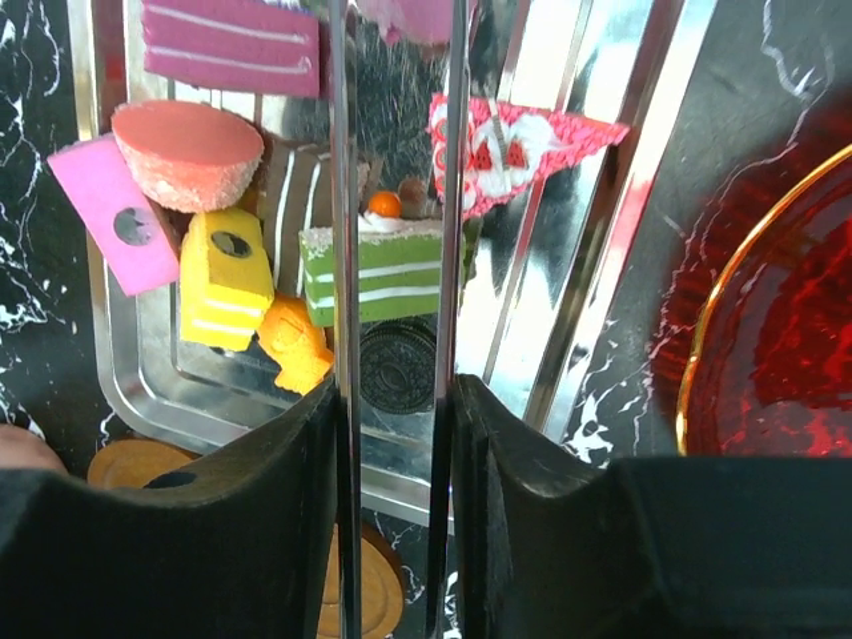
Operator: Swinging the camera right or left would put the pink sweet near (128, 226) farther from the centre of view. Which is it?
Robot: right
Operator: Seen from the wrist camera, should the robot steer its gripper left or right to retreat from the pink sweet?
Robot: right
